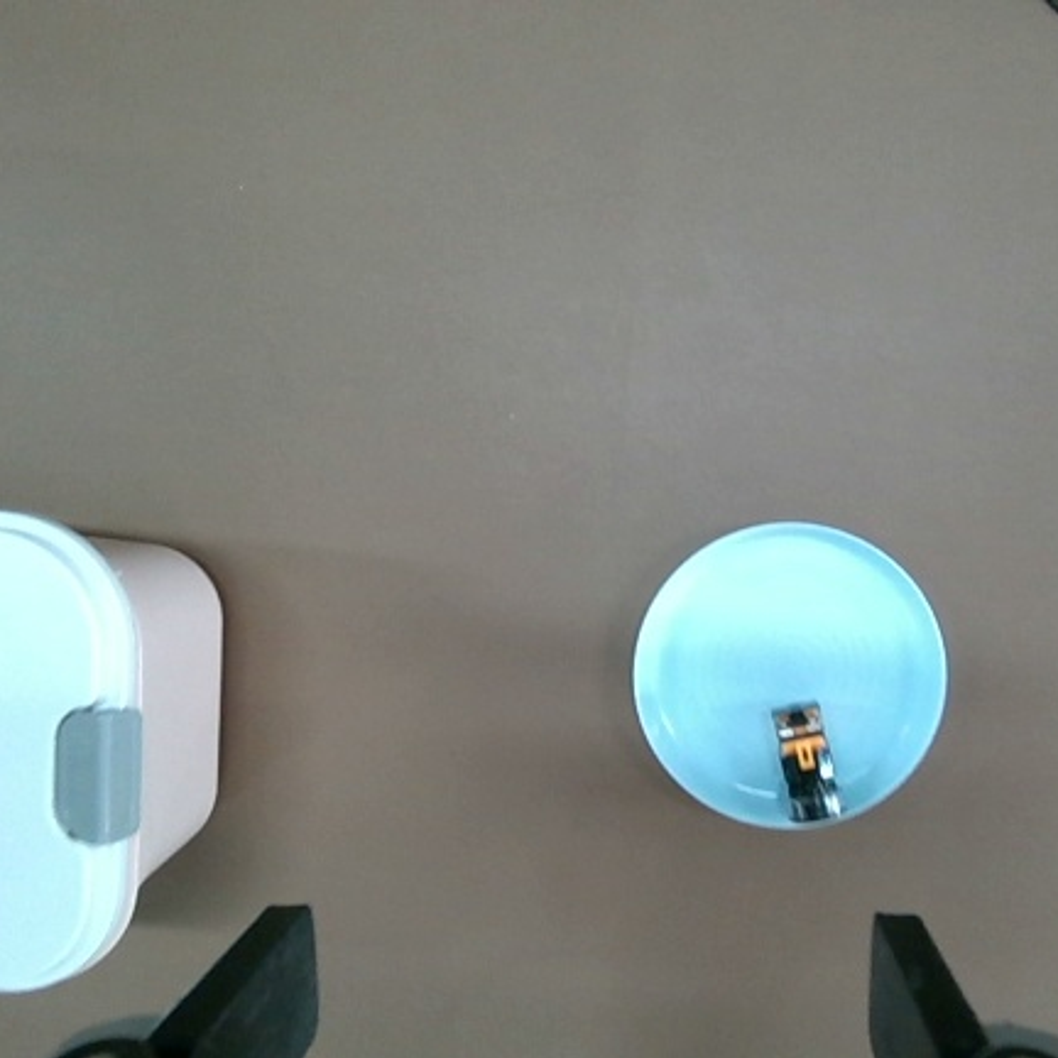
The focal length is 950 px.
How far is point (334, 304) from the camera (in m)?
0.570
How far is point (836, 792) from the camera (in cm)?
57.3
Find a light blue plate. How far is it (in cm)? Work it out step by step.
Location: (787, 613)
Edge pixels: (635, 675), (944, 675)
Span in the image = 944 - 635 = 309 px
Real span ~ 18.3 cm
Distance = focal length * real span / span in the image = 950 * 18.3 / 309 = 56.3 cm
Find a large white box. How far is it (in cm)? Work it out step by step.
Location: (47, 655)
Edge pixels: (48, 522), (48, 983)
Span in the image = 983 - 522 = 461 px
Real span ~ 22.6 cm
Distance = focal length * real span / span in the image = 950 * 22.6 / 461 = 46.6 cm
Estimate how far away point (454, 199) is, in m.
0.558
